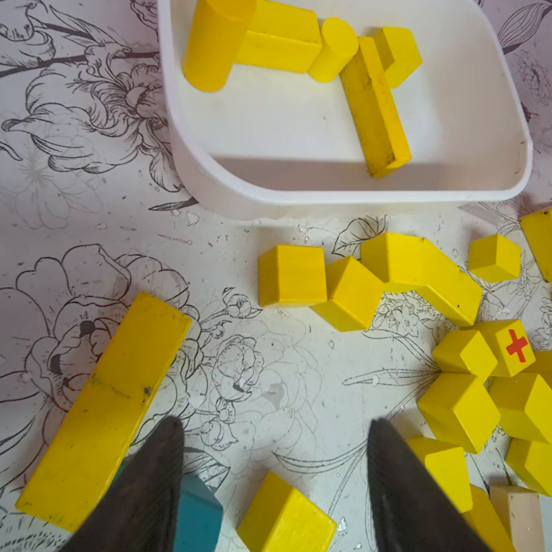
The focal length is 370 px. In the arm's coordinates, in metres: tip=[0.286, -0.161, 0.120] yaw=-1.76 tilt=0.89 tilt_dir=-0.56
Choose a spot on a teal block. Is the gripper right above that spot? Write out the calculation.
Teal block: at (198, 524)
Spot straight below the gripper: (191, 406)
Error right in the image ≈ -0.002 m
Error up in the image ≈ -0.038 m
Image right, in the arm's axes = (cos(yaw), sin(yaw)) = (cos(-1.76), sin(-1.76)) = (-0.188, -0.982)
Image up, in the arm's axes = (-sin(yaw), cos(yaw)) = (0.982, -0.188)
Move = error right * image right + error up * image up = -0.002 * (-0.188, -0.982) + (-0.038) * (0.982, -0.188) = (-0.037, 0.009) m
New position = tip + move = (0.286, -0.161) + (-0.037, 0.009) = (0.249, -0.152) m
Length of the move = sqrt((-0.037)^2 + 0.009^2) = 0.038 m
Lined up (within 0.02 m)? 0.038 >= 0.02, so no
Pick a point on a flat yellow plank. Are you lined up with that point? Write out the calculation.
Flat yellow plank: at (110, 408)
Spot straight below the gripper: (191, 406)
Error right in the image ≈ -0.039 m
Error up in the image ≈ 0.002 m
Image right, in the arm's axes = (cos(yaw), sin(yaw)) = (cos(-1.76), sin(-1.76)) = (-0.188, -0.982)
Image up, in the arm's axes = (-sin(yaw), cos(yaw)) = (0.982, -0.188)
Move = error right * image right + error up * image up = -0.039 * (-0.188, -0.982) + 0.002 * (0.982, -0.188) = (0.009, 0.038) m
New position = tip + move = (0.286, -0.161) + (0.009, 0.038) = (0.295, -0.123) m
Length of the move = sqrt(0.009^2 + 0.038^2) = 0.039 m
Lined up (within 0.02 m)? 0.039 >= 0.02, so no
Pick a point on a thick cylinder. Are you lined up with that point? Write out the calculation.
Thick cylinder: at (219, 29)
Spot straight below the gripper: (191, 406)
Error right in the image ≈ -0.010 m (measured parallel to the ground, though from here the point appears right of the landing spot)
Error up in the image ≈ 0.174 m
Image right, in the arm's axes = (cos(yaw), sin(yaw)) = (cos(-1.76), sin(-1.76)) = (-0.188, -0.982)
Image up, in the arm's axes = (-sin(yaw), cos(yaw)) = (0.982, -0.188)
Move = error right * image right + error up * image up = -0.010 * (-0.188, -0.982) + 0.174 * (0.982, -0.188) = (0.173, -0.023) m
New position = tip + move = (0.286, -0.161) + (0.173, -0.023) = (0.459, -0.184) m
Length of the move = sqrt(0.173^2 + (-0.023)^2) = 0.175 m
Lined up (within 0.02 m)? 0.175 >= 0.02, so no
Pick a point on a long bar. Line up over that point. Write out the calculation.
Long bar: at (374, 107)
Spot straight below the gripper: (191, 406)
Error right in the image ≈ 0.109 m
Error up in the image ≈ 0.181 m
Image right, in the arm's axes = (cos(yaw), sin(yaw)) = (cos(-1.76), sin(-1.76)) = (-0.188, -0.982)
Image up, in the arm's axes = (-sin(yaw), cos(yaw)) = (0.982, -0.188)
Move = error right * image right + error up * image up = 0.109 * (-0.188, -0.982) + 0.181 * (0.982, -0.188) = (0.157, -0.141) m
New position = tip + move = (0.286, -0.161) + (0.157, -0.141) = (0.443, -0.302) m
Length of the move = sqrt(0.157^2 + (-0.141)^2) = 0.211 m
Lined up before the move (within 0.02 m)? 0.211 >= 0.02, so no
